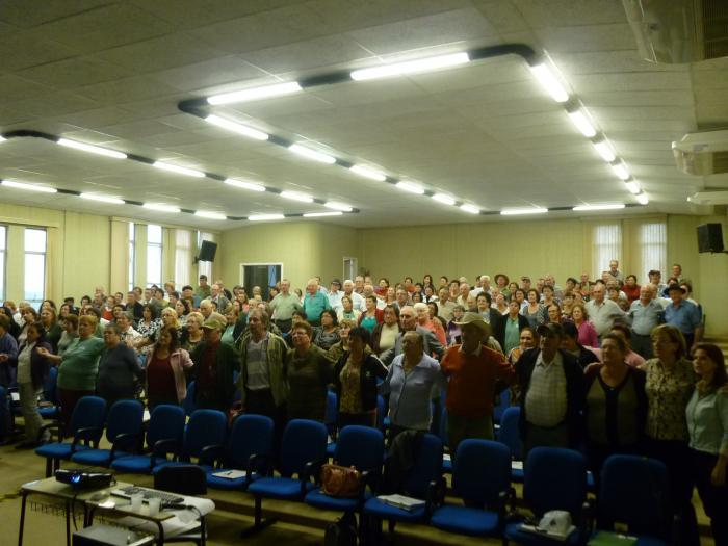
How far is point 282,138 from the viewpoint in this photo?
7340 mm

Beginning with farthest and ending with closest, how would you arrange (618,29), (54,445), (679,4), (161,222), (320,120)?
(161,222), (320,120), (54,445), (618,29), (679,4)

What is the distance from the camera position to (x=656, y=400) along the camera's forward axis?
3680 mm

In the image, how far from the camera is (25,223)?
12.7 metres

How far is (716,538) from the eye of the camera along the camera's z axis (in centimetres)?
338

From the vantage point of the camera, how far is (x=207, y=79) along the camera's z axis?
17.1 feet

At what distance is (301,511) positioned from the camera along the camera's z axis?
4.58m

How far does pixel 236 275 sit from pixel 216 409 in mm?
12083

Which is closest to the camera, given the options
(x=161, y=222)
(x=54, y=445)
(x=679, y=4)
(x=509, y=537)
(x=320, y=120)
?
(x=679, y=4)

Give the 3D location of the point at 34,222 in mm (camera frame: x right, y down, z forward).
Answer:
(-6860, -1062, 12820)

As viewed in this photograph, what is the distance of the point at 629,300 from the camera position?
946cm

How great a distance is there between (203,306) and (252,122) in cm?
215

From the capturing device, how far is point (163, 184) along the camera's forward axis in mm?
10586

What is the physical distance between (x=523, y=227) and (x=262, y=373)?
39.5 ft

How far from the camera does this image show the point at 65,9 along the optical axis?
388 cm

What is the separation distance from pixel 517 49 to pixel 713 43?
1.45 meters

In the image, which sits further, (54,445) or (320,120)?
(320,120)

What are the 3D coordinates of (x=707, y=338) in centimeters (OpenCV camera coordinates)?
(694, 132, 1243)

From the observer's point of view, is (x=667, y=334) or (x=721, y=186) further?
(x=721, y=186)

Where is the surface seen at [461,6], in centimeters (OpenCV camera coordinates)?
(61, -166, 383)

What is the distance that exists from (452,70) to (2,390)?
564 cm

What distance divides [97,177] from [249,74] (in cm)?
585

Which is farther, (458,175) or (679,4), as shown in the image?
(458,175)
